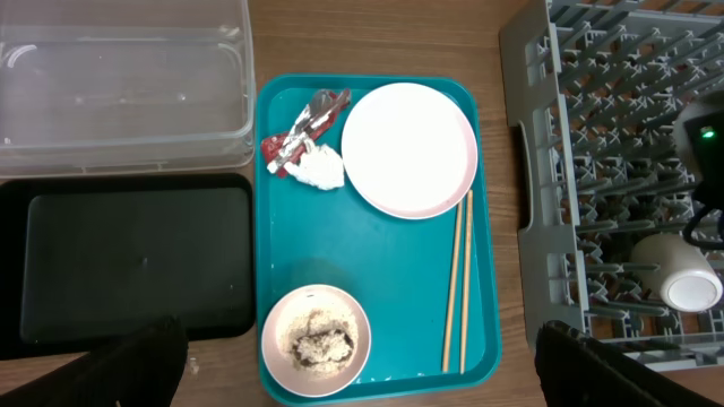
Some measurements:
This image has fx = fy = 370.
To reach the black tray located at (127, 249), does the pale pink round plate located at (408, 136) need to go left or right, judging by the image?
left
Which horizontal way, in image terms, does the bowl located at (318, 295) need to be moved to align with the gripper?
right
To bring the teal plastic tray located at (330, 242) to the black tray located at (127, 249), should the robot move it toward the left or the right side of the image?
left
